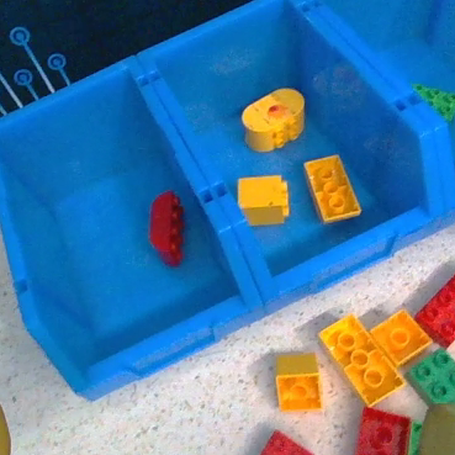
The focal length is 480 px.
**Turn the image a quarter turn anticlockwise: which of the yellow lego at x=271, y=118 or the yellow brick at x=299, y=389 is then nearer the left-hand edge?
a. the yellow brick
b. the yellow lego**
b

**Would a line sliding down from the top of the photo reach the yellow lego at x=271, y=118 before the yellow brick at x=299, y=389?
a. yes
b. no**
a

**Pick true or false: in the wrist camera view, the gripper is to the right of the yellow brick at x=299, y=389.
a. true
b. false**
b

